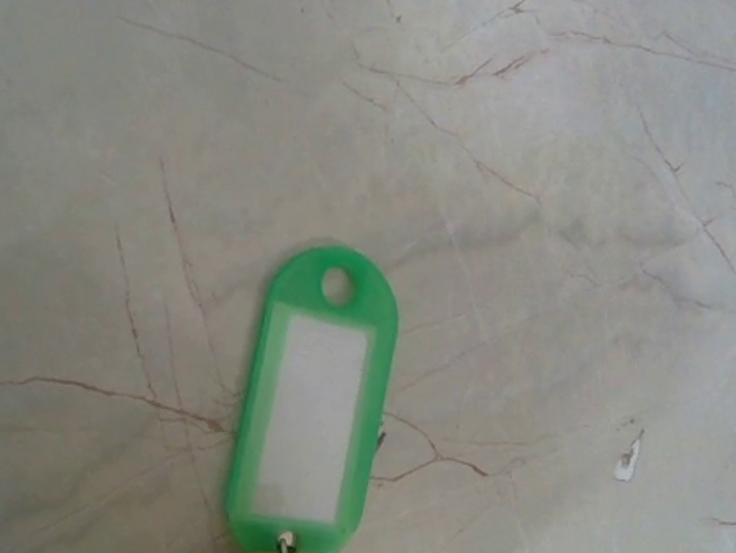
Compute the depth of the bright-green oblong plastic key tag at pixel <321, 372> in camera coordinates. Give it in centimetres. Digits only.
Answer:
9.8
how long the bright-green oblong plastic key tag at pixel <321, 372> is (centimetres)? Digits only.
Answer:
4.4
